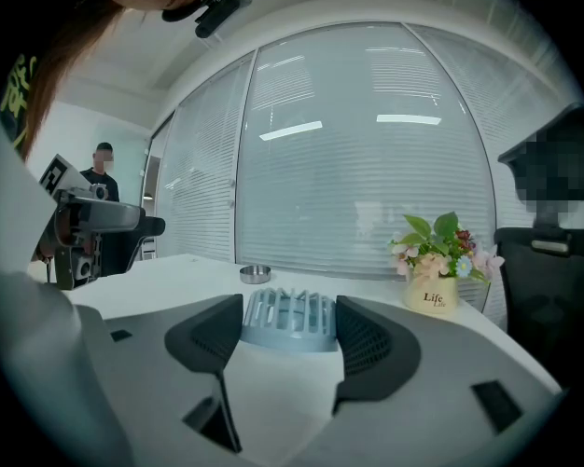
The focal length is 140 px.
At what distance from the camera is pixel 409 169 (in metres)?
0.357

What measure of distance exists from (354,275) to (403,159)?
1.397 feet

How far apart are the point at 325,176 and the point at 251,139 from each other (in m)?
0.412

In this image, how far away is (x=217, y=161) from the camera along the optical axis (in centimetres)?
66.4

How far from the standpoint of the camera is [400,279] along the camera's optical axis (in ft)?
1.229

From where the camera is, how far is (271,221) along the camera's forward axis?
55.6 cm

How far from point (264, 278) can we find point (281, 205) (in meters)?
0.279

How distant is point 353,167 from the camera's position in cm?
43.0

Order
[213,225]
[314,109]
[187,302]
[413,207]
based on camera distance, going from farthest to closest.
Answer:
[213,225], [314,109], [413,207], [187,302]

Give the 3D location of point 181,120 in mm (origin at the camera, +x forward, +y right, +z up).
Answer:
(899, -1059, 1073)

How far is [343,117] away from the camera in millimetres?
422

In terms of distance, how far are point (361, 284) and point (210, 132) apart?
112.7 centimetres

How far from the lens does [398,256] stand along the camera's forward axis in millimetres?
252

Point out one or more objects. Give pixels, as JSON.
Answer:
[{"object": "fan", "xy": [290, 319]}]

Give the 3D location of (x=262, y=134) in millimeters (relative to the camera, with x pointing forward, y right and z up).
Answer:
(555, -135, 453)

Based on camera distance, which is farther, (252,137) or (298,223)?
(252,137)

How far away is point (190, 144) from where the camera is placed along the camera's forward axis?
79.1 centimetres

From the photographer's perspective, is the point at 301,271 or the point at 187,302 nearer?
the point at 187,302
